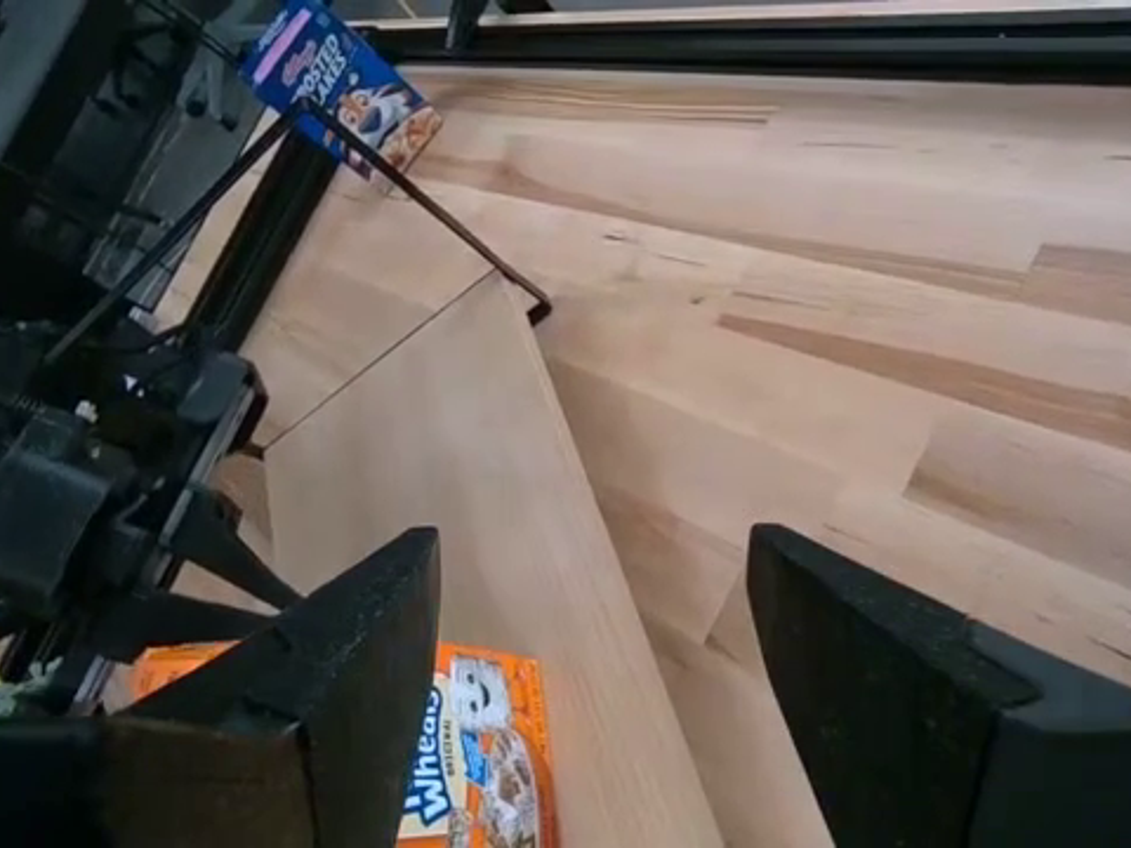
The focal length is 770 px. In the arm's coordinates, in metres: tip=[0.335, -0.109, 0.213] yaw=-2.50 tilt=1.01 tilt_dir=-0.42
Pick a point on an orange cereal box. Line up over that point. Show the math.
Orange cereal box: at (477, 804)
Spot straight below the gripper: (947, 708)
Error right in the image ≈ -0.130 m
Error up in the image ≈ -0.030 m
Image right, in the arm's axes = (cos(yaw), sin(yaw)) = (cos(-2.50), sin(-2.50)) = (-0.801, -0.598)
Image up, in the arm's axes = (-sin(yaw), cos(yaw)) = (0.598, -0.801)
Move = error right × image right + error up × image up = -0.130 × (-0.801, -0.598) + (-0.030) × (0.598, -0.801) = (0.086, 0.102) m
New position = tip + move = (0.335, -0.109) + (0.086, 0.102) = (0.421, -0.007) m
Distance to move = √(0.086² + 0.102²) = 0.133 m
Already lined up (within 0.02 m)? 0.133 ≥ 0.02, so no
